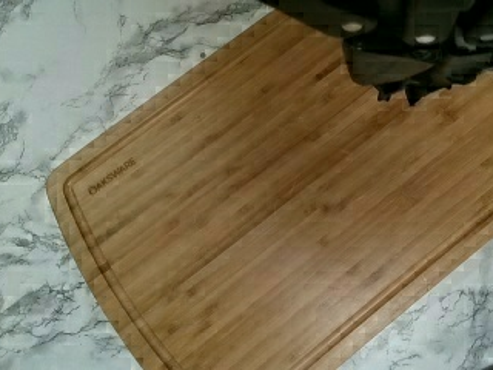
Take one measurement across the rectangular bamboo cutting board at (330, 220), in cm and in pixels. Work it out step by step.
True span ≈ 29.6 cm
Edge pixels: (211, 55), (399, 314)
Apparent span = sqrt((399 - 211)^2 + (314 - 55)^2) = 320 px
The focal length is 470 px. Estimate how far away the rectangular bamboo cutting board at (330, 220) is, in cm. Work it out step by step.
Depth = focal length * true span / apparent span = 470 * 29.6 / 320 = 43.5 cm
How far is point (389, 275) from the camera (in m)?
0.412
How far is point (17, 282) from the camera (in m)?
0.427
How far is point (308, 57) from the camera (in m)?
0.455
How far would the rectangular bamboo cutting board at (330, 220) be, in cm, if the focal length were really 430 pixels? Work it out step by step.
Depth = focal length * true span / apparent span = 430 * 29.6 / 320 = 39.8 cm
